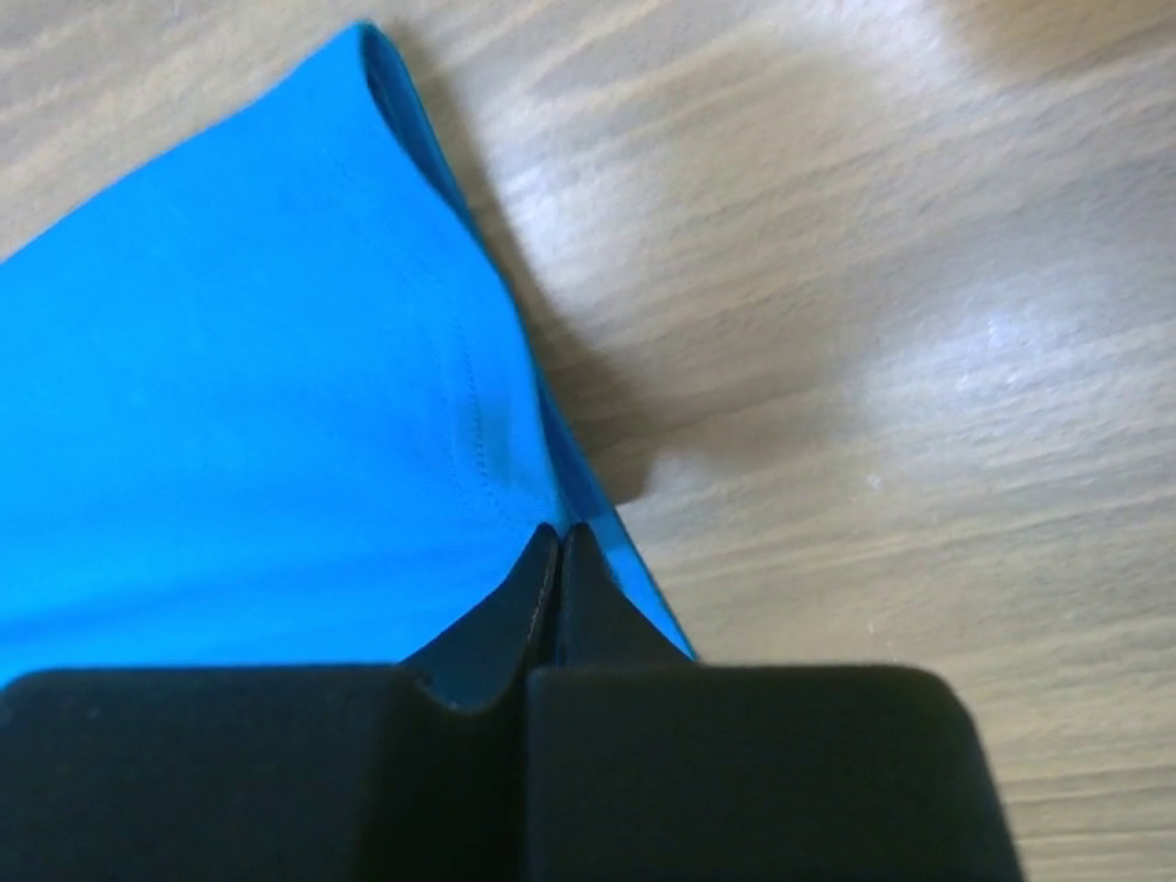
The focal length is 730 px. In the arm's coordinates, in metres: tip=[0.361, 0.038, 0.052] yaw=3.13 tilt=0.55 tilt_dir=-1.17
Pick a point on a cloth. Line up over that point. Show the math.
Cloth: at (287, 441)
Spot straight below the gripper: (598, 484)
Error right in the image ≈ -0.081 m
Error up in the image ≈ 0.006 m
Image right, in the arm's axes = (cos(yaw), sin(yaw)) = (cos(3.13), sin(3.13)) = (-1.000, 0.012)
Image up, in the arm's axes = (-sin(yaw), cos(yaw)) = (-0.012, -1.000)
Move = error right * image right + error up * image up = -0.081 * (-1.000, 0.012) + 0.006 * (-0.012, -1.000) = (0.081, -0.007) m
Goal = tip + move = (0.361, 0.038) + (0.081, -0.007) = (0.442, 0.031) m
Distance to move = sqrt(0.081^2 + (-0.007)^2) = 0.081 m
Lined up before moving (within 0.02 m)? 0.081 >= 0.02, so no
